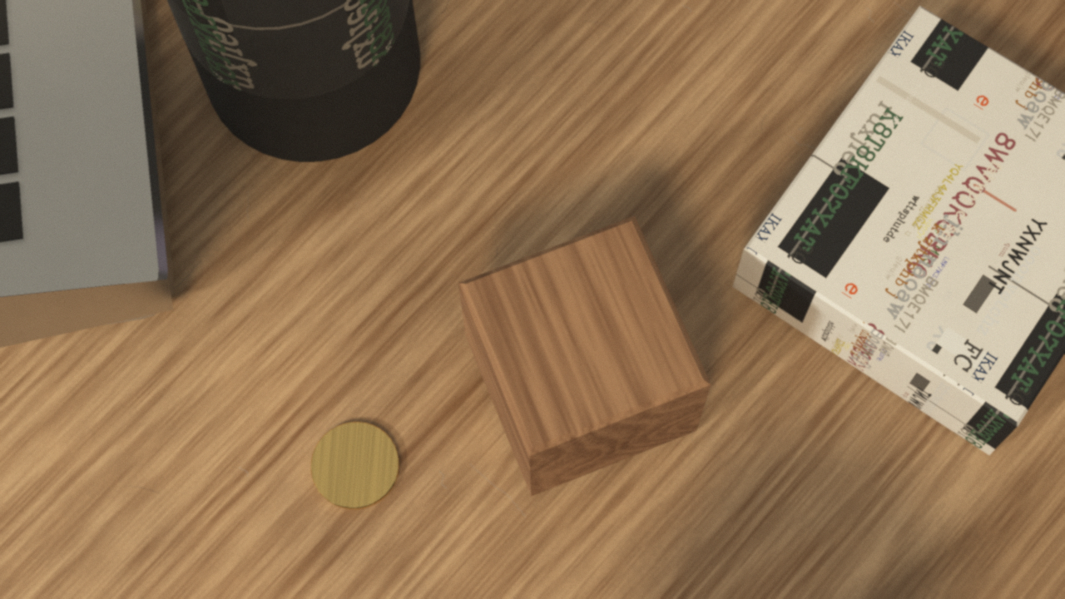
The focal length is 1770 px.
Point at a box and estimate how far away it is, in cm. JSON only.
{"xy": [931, 233], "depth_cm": 43.9}
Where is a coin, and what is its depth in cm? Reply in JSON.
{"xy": [354, 465], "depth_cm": 45.0}
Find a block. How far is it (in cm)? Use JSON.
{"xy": [583, 354], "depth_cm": 41.3}
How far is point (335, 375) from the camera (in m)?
0.460
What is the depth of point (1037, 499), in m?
0.448
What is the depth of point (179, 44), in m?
0.491
